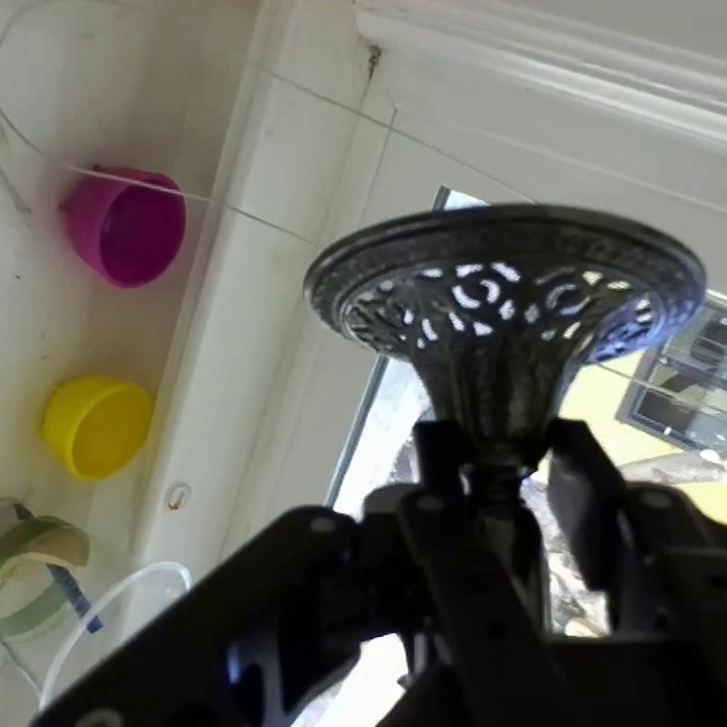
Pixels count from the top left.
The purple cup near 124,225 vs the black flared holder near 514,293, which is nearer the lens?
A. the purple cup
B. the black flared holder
B. the black flared holder
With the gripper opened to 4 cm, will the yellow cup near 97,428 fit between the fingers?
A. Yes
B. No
B. No
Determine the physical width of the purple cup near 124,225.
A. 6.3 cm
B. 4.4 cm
A. 6.3 cm
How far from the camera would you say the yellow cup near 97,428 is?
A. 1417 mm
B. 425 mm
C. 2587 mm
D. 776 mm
B. 425 mm
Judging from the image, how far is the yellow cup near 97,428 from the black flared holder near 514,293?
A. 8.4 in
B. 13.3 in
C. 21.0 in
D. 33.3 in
B. 13.3 in
